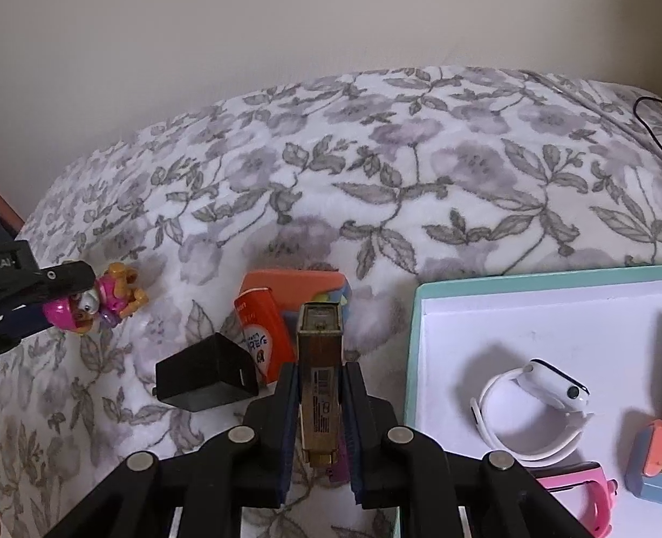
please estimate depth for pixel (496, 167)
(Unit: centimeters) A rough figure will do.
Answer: 23 cm
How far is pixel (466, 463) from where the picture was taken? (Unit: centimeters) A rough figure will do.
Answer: 7 cm
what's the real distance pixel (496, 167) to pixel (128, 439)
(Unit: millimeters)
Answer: 352 mm
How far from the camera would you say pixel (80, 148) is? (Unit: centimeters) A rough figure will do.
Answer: 61 cm
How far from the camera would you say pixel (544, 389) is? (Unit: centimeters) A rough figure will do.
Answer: 12 cm
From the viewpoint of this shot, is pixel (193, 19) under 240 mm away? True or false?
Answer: false
